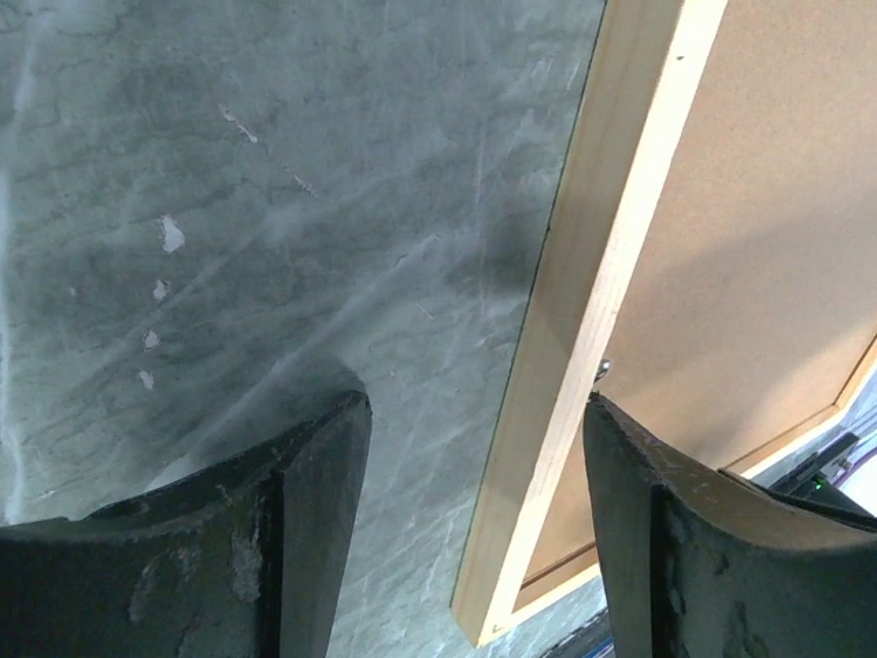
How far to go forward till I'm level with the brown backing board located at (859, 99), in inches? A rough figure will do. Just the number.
5
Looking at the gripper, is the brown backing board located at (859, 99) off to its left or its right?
right
